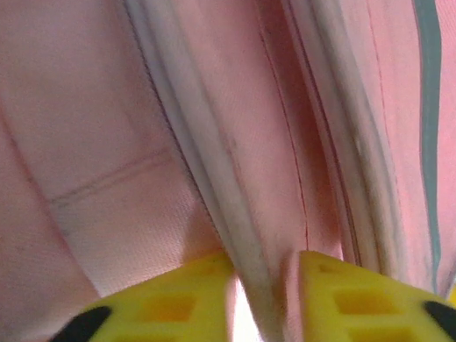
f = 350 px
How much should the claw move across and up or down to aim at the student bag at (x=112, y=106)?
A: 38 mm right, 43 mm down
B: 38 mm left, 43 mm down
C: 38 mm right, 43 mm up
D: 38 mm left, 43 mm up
D

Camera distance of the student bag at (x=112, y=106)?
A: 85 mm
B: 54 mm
A

